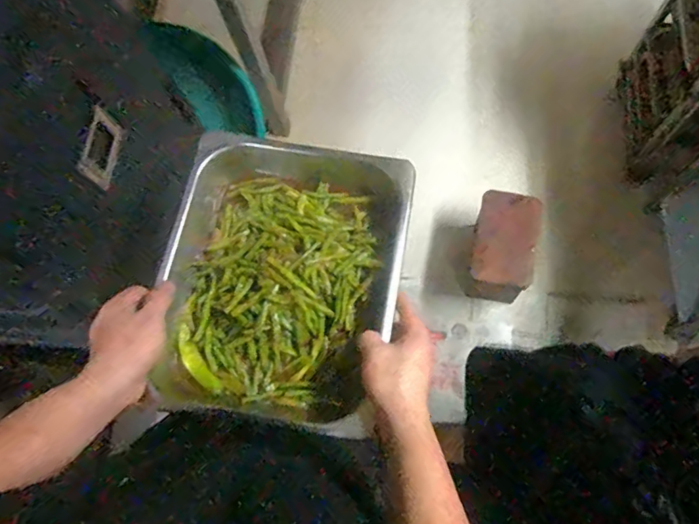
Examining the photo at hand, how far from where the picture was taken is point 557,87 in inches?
81.99

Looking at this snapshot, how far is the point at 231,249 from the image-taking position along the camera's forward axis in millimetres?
621

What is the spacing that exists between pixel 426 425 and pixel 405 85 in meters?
2.005

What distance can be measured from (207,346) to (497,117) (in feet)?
5.939

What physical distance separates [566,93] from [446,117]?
52.1 cm

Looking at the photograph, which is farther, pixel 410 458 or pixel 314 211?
pixel 314 211

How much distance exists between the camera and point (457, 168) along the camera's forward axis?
219.0 centimetres

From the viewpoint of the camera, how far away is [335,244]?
1.960ft

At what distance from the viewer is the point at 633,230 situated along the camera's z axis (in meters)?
1.648

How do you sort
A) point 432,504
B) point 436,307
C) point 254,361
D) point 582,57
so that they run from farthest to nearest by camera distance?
point 582,57 > point 436,307 > point 254,361 > point 432,504

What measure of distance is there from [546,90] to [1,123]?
2082mm

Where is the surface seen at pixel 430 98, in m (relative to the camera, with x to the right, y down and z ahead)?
(0.358, -0.717, 2.197)

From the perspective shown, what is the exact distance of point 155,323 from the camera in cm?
52.3

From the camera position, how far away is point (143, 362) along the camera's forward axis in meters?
0.507

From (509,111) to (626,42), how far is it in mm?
552

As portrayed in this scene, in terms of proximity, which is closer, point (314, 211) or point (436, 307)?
point (314, 211)

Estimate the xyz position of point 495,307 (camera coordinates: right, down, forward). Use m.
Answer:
(0.446, 0.137, 1.524)

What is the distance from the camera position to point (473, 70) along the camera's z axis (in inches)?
81.67

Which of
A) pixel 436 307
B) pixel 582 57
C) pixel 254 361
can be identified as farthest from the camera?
pixel 582 57

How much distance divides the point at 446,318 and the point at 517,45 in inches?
50.05

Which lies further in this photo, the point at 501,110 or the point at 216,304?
the point at 501,110

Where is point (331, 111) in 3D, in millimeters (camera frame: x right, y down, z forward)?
(-76, -667, 2254)

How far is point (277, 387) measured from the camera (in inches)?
23.10
